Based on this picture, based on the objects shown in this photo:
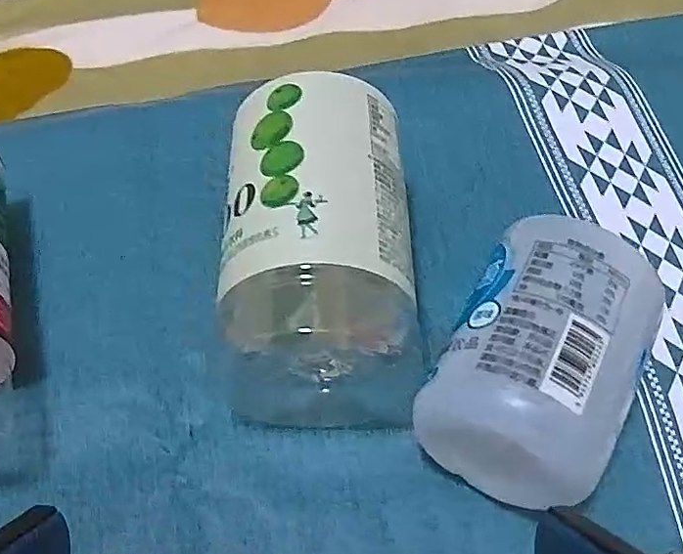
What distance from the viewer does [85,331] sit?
0.250 meters

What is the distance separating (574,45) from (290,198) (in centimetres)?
22.5

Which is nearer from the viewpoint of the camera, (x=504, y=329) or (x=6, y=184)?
(x=504, y=329)

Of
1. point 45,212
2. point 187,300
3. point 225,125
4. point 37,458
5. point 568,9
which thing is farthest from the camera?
point 568,9

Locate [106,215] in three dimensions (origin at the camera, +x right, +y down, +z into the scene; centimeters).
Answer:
(-9.2, -2.5, 27.8)

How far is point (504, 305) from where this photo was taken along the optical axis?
200mm

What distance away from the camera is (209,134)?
0.302 metres

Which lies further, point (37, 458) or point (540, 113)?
point (540, 113)

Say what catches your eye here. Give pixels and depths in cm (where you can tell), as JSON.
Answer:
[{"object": "green-label cup", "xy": [316, 259], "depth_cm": 19.7}, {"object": "clear white cup", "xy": [541, 357]}, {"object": "teal towel", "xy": [138, 523], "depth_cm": 21.5}]

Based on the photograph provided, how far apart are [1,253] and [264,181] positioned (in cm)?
9.7

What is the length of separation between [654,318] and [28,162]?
0.252 metres

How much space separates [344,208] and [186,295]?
80 millimetres

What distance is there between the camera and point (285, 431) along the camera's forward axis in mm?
233

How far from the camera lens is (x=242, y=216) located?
0.710ft

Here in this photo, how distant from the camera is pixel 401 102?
31.6 centimetres

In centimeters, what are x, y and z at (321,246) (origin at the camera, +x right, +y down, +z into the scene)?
(-0.5, -0.8, 20.0)

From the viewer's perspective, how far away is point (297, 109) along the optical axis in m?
0.230

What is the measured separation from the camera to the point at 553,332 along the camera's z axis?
19.0 centimetres
